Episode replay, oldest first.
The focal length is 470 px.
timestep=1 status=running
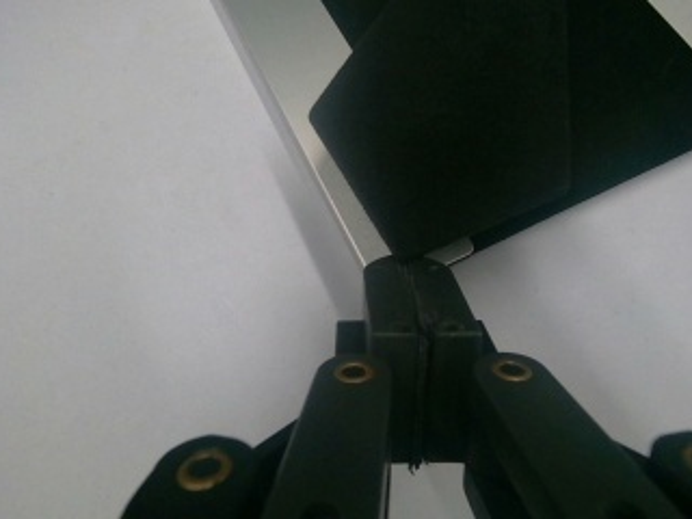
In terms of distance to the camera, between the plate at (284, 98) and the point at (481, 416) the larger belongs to the plate at (284, 98).
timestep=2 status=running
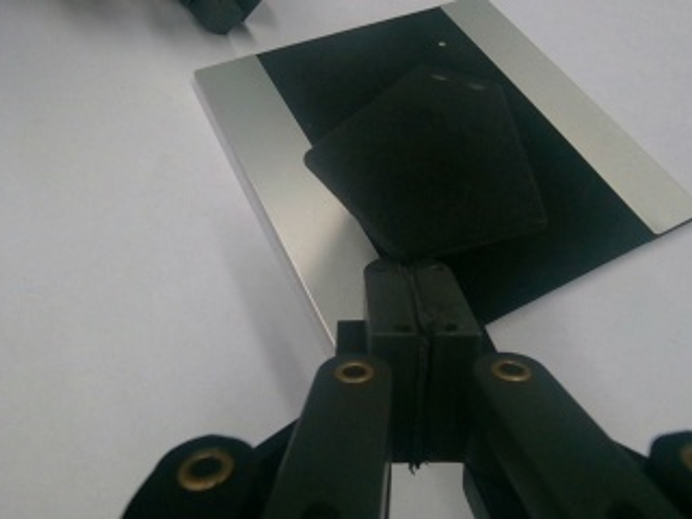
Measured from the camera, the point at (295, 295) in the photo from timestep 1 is thirteen centimetres away.
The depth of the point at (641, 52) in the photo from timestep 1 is fifteen centimetres.
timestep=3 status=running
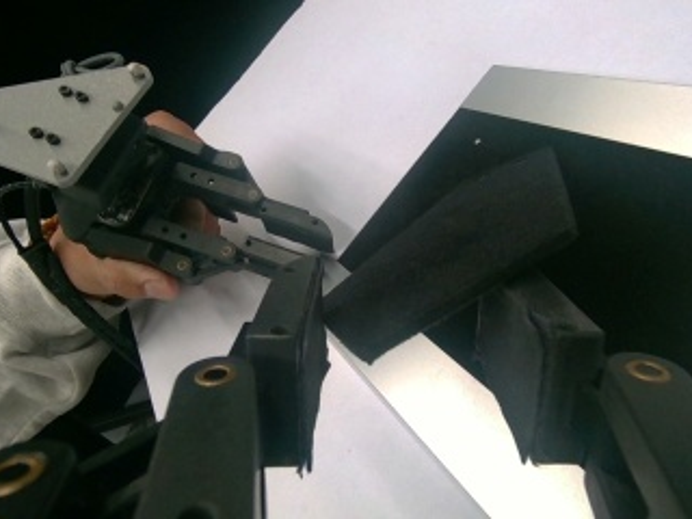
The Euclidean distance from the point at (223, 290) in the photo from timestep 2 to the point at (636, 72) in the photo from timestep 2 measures twenty-three centimetres.
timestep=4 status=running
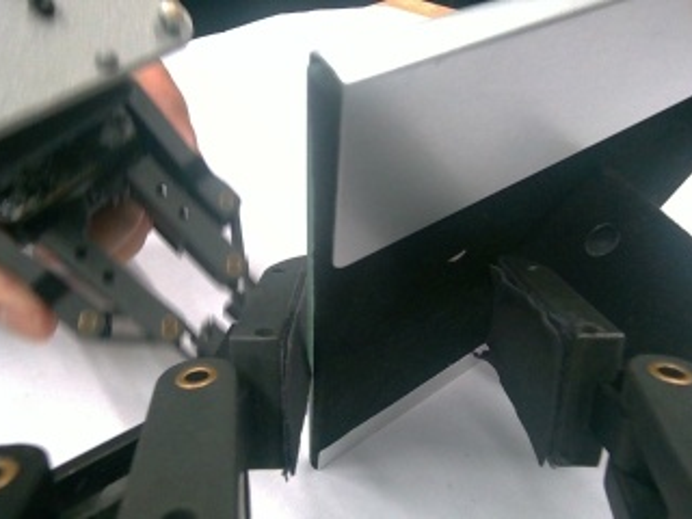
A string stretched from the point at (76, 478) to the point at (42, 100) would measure eight centimetres.
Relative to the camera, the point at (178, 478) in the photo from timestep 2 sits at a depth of five centimetres.
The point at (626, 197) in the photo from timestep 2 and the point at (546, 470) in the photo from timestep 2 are eighteen centimetres apart.
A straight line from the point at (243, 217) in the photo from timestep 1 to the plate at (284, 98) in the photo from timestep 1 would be four centimetres long.
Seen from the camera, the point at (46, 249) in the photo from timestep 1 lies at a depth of thirteen centimetres.
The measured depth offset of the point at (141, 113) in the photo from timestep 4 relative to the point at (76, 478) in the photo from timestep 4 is nine centimetres.
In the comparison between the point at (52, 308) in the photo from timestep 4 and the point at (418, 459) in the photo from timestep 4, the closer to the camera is the point at (52, 308) in the photo from timestep 4.
